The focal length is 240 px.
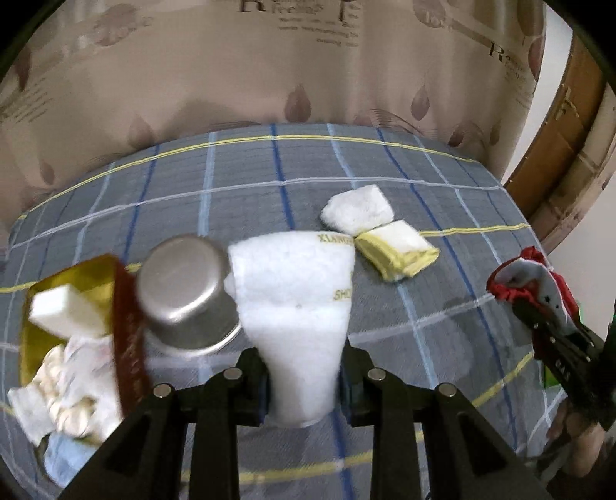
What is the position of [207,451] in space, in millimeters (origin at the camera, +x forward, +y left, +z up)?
(41, 24, -46)

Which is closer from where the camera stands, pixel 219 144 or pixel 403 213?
pixel 403 213

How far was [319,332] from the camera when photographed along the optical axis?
85mm

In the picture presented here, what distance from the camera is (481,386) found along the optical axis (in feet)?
0.58

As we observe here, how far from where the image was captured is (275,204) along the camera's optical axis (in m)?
0.28

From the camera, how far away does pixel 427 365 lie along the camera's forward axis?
0.19 m

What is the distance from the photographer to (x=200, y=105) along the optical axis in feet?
0.97

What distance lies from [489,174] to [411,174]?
11.34 inches

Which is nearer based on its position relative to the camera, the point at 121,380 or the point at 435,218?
the point at 121,380

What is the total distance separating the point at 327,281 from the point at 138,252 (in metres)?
0.25

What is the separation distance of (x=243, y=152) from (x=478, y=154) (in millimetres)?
618

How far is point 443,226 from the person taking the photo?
29.8 centimetres

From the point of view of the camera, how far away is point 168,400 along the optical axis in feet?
0.19

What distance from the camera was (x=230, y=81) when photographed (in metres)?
0.28

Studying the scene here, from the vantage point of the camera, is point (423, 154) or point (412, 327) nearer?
point (412, 327)

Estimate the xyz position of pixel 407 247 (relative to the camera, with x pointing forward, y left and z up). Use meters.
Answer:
(0.224, -0.106, 0.018)

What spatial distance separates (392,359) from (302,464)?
124mm

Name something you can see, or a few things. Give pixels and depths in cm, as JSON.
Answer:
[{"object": "gold-lined red box", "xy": [127, 335], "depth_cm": 15.7}, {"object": "fluffy white towel", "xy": [293, 292], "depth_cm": 8.8}, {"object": "upturned steel bowl", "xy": [185, 292], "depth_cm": 17.3}, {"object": "plaid bed cover", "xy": [424, 173], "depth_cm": 36.6}]
